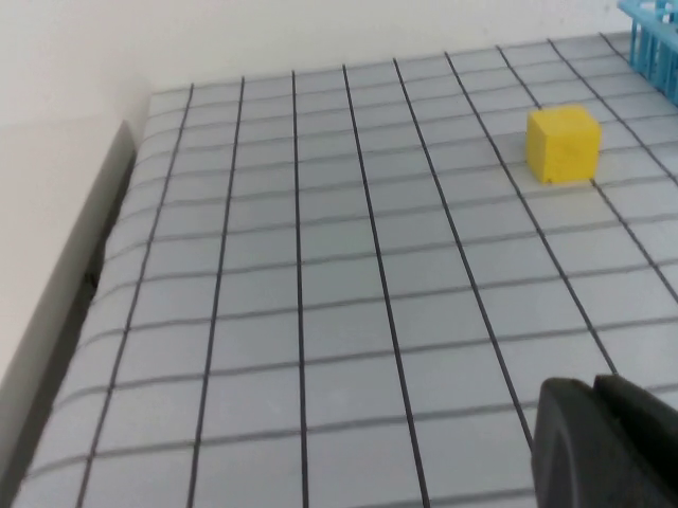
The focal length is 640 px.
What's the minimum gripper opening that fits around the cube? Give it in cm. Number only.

5.0

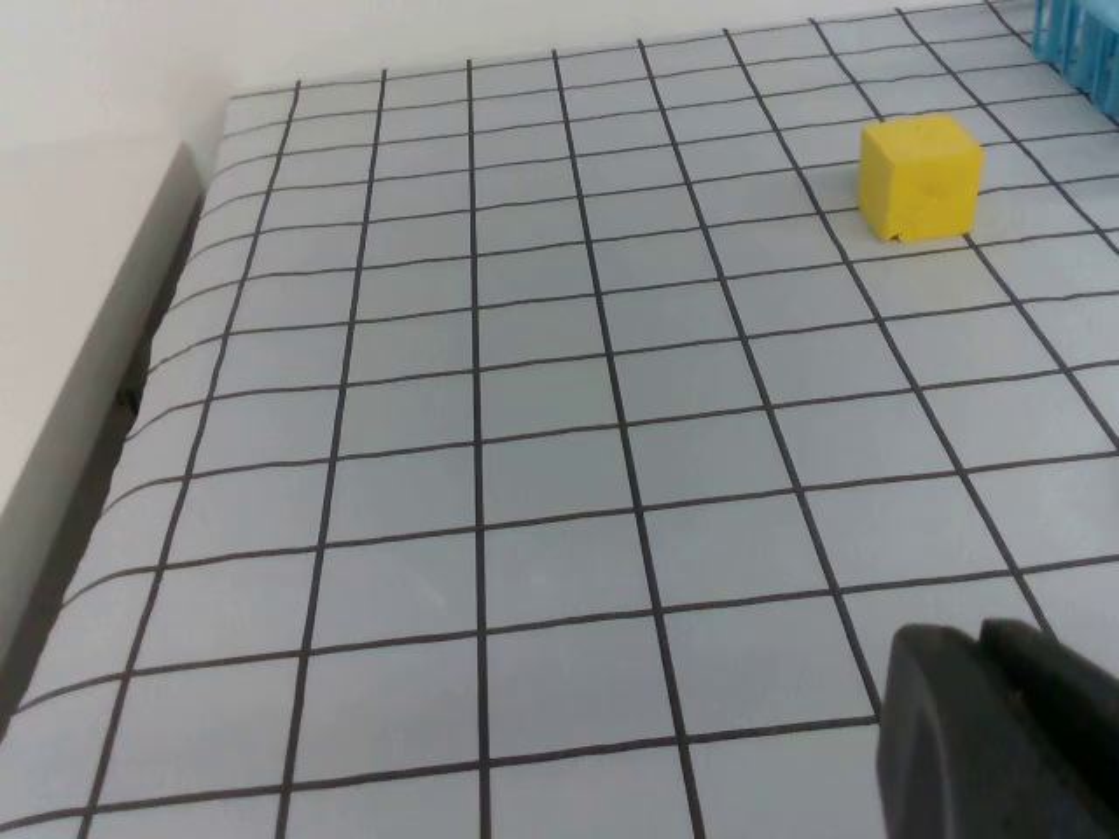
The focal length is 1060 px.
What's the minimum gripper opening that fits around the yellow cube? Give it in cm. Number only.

4.8

